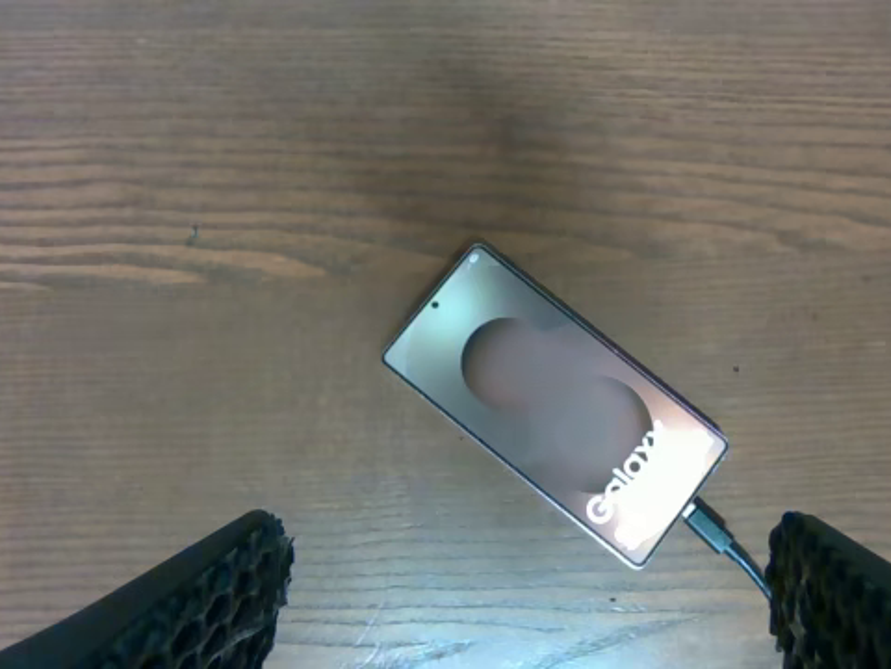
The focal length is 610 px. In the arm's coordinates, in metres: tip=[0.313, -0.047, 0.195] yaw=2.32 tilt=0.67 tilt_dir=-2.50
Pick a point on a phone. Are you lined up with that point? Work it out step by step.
Phone: at (502, 355)
Going straight down, the gripper lands at: (494, 490)
Gap right in the picture ≈ 0.003 m
Gap up in the picture ≈ 0.064 m
Picture right, in the arm's axes = (cos(yaw), sin(yaw)) = (cos(2.32), sin(2.32)) = (-0.681, 0.732)
Picture up, in the arm's axes = (-sin(yaw), cos(yaw)) = (-0.732, -0.681)
Move = gap right × picture right + gap up × picture up = 0.003 × (-0.681, 0.732) + 0.064 × (-0.732, -0.681) = (-0.049, -0.041) m
New position = tip + move = (0.313, -0.047) + (-0.049, -0.041) = (0.264, -0.088) m
Distance to move = √((-0.049)² + (-0.041)²) = 0.064 m
Lined up (within 0.02 m)? 0.064 ≥ 0.02, so no
